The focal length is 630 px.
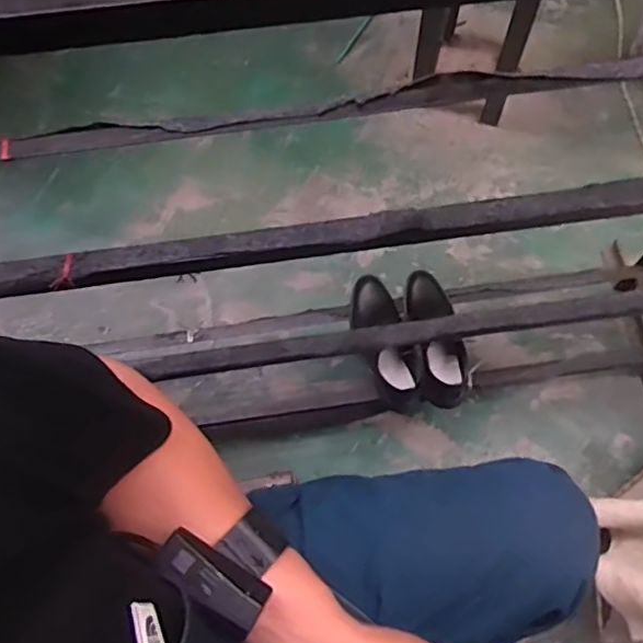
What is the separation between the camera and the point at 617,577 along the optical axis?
36.61 inches

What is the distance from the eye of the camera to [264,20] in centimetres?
39.6

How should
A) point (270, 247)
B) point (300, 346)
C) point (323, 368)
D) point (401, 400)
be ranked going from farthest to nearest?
point (323, 368) → point (401, 400) → point (300, 346) → point (270, 247)

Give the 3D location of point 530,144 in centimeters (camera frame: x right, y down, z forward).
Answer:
(51.2, -43.4, 154.0)

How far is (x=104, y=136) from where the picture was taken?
0.710 metres

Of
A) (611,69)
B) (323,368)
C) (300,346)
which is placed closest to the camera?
(611,69)

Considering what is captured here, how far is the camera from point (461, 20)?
5.284 ft

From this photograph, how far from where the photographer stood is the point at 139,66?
5.219ft

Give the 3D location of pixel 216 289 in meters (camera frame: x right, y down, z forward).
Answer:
(-0.234, -0.071, 1.405)

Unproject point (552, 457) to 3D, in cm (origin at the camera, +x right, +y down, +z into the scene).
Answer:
(45.9, 27.0, 125.5)

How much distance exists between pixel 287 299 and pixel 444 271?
357mm

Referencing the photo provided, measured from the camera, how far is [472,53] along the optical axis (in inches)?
63.04

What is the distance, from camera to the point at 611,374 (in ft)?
4.198

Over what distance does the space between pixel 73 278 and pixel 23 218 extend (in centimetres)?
95.1

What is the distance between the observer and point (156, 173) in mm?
1487

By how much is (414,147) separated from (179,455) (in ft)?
4.135

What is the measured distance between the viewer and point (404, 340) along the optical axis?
0.926 metres

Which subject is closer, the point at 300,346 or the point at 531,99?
the point at 300,346

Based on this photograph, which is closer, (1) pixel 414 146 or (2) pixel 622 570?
(2) pixel 622 570

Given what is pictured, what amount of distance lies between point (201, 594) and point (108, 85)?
1.526m

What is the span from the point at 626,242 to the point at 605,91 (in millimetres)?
407

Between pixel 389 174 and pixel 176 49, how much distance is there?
24.85 inches

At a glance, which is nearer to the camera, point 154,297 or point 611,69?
point 611,69
